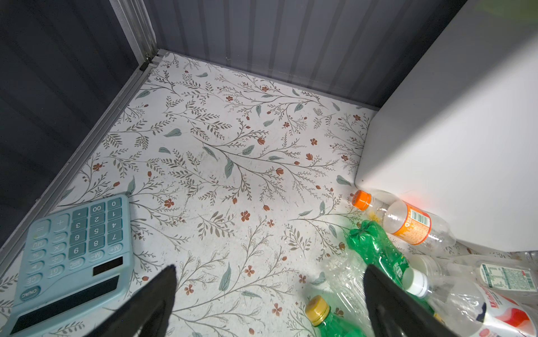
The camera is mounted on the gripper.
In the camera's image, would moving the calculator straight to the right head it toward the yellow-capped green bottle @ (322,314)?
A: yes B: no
A
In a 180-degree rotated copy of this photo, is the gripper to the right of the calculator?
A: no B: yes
A
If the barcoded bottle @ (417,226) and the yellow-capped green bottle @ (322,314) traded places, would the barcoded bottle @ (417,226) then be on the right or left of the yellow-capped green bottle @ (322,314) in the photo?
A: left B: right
A
